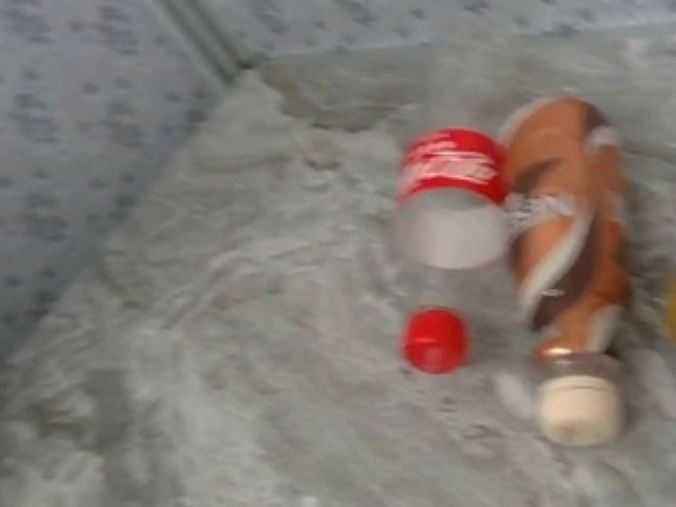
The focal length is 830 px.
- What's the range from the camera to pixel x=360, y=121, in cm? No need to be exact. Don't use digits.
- Sixty-two centimetres
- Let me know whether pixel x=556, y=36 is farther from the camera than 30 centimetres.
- Yes
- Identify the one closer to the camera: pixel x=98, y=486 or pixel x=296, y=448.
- Pixel x=296, y=448
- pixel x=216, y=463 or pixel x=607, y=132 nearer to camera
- Pixel x=607, y=132
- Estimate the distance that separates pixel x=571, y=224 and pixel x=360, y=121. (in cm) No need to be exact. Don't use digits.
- Twenty-nine centimetres
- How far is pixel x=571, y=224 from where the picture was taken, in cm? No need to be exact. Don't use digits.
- Thirty-six centimetres
